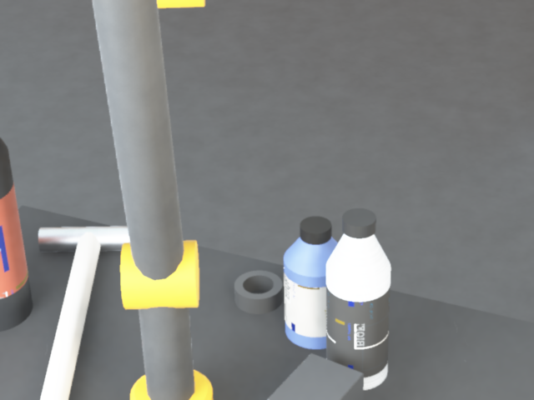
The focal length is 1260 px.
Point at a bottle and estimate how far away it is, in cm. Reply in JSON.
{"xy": [359, 299], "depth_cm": 112.6}
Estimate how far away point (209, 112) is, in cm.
305.5
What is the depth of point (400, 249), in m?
2.546
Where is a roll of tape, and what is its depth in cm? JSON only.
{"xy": [259, 300], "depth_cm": 127.6}
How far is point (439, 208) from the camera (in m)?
2.669
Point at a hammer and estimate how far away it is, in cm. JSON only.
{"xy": [74, 295], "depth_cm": 127.8}
